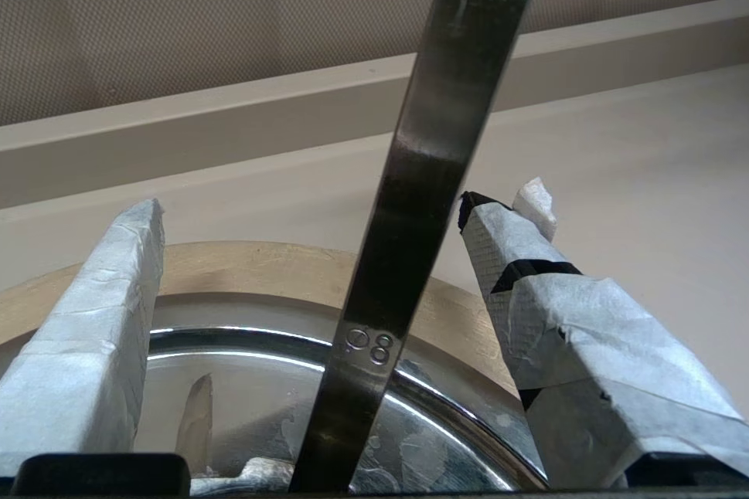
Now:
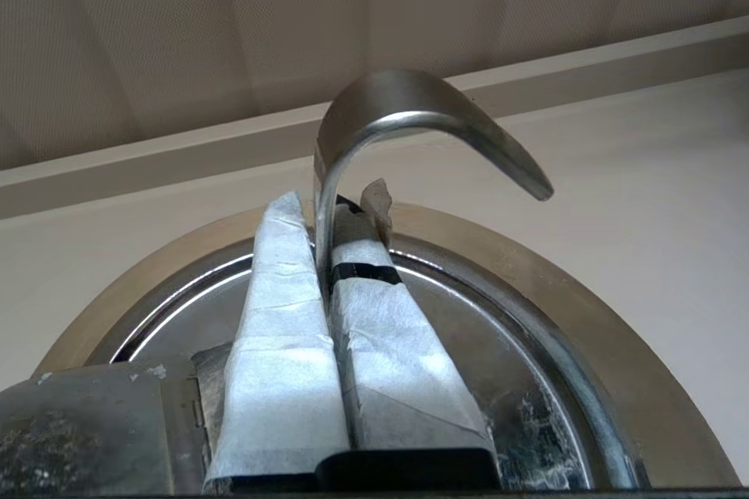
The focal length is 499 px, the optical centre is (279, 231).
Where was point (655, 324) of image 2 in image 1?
out of view
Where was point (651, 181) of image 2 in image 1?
[719, 199]
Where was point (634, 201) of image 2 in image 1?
[704, 230]
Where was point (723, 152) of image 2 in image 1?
out of view
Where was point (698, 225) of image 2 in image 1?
out of view
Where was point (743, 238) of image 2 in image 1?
out of view
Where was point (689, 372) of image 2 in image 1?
out of view
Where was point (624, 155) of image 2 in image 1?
[670, 160]
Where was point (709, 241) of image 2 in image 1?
out of view
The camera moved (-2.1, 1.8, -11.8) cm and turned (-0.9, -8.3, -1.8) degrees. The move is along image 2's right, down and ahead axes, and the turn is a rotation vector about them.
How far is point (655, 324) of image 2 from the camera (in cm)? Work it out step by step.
Same point in image 1: out of view, so can't triangulate
Depth by eye: about 22.3 cm
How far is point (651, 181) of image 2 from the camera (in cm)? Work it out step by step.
Same point in image 1: (719, 199)
Lens distortion: small
Without the rotation = (719, 199) rotated by (0.9, 8.3, 1.8) degrees = (869, 203)
Disparity in x = 869 - 651 = 218 px
Pixels from centre = 869 - 279 = 590 px
Depth = (focal length * move right - pixels from centre * move ahead) / disparity = (499 * (-2.1) - 590 * (-11.8)) / 218 = (-1047.9 - (-6962)) / 218 = 5914.1 / 218 = 27.1 cm
